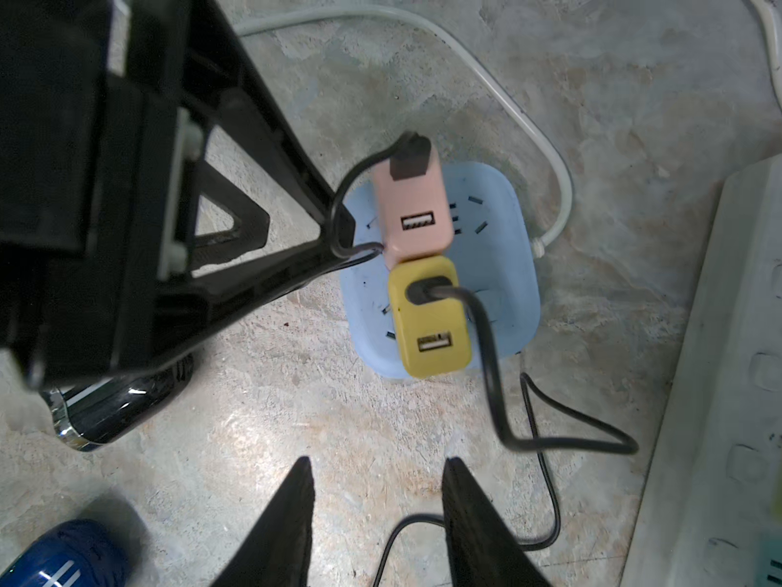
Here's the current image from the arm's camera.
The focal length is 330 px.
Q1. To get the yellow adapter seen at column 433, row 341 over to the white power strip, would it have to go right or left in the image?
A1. Right

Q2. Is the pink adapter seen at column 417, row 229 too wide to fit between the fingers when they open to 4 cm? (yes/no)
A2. No

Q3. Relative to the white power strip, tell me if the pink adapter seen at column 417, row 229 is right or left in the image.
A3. Left

